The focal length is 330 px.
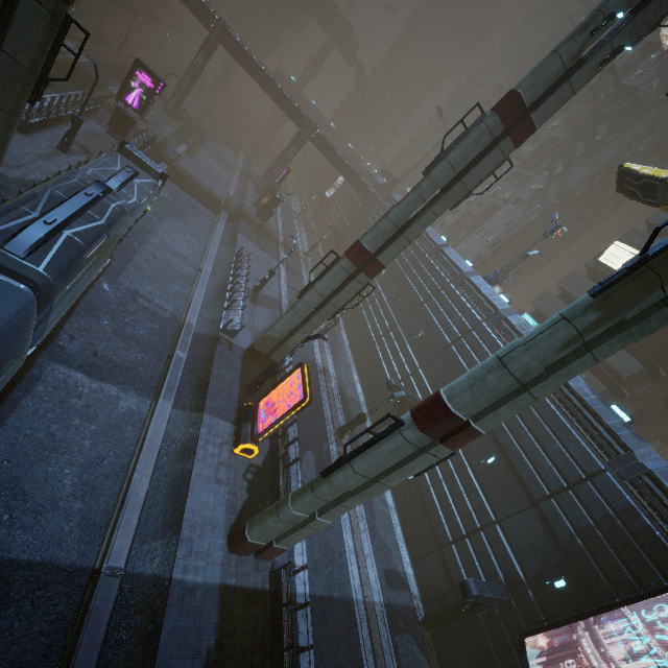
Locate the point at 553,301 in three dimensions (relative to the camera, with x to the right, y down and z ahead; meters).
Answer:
(22.63, -3.39, 34.41)

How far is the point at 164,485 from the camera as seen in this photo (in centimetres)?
1338

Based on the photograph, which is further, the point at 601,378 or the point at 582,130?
the point at 582,130

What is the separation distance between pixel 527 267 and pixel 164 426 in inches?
2161

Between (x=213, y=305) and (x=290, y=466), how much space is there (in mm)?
12533

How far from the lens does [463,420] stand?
942 centimetres

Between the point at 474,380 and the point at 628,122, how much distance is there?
5456 cm

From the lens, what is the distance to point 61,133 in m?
22.2

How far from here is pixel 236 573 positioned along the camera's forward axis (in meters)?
12.4

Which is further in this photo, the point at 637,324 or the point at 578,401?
the point at 578,401

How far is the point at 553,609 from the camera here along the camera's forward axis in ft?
49.1

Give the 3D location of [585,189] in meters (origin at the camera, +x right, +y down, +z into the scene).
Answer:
(35.49, -20.44, 47.22)

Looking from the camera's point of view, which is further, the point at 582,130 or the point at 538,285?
the point at 538,285

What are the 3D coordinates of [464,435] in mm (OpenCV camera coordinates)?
(3900, 3030, 9945)

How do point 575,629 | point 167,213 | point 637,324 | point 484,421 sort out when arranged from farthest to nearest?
point 167,213, point 575,629, point 484,421, point 637,324

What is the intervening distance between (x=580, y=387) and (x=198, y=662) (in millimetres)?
21331

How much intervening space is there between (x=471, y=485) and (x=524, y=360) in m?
14.6

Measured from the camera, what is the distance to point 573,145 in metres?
43.3

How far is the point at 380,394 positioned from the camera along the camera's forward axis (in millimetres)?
29219

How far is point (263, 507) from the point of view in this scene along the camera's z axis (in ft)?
49.6

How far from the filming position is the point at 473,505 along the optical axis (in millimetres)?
19234

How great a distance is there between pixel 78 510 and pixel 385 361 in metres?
23.7

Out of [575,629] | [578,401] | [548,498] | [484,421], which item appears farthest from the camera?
[578,401]
